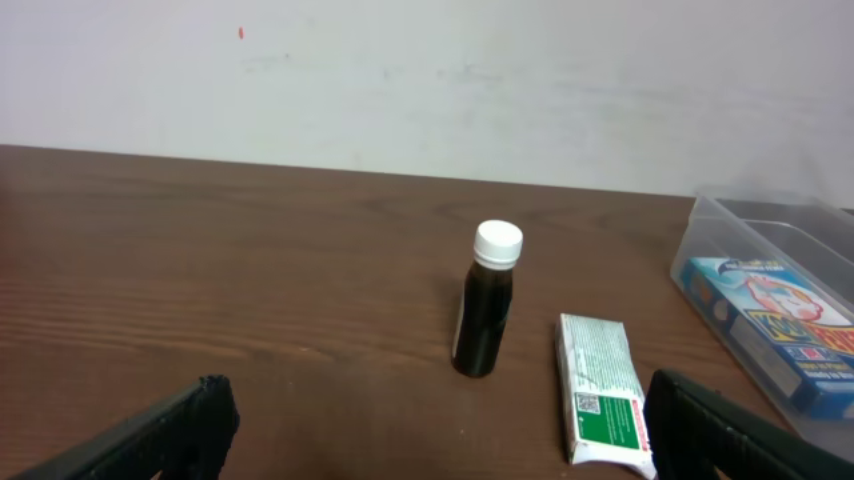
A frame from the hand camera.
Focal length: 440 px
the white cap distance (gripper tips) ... 18.5 cm
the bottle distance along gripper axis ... 16.7 cm
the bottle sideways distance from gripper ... right by 3.7 cm
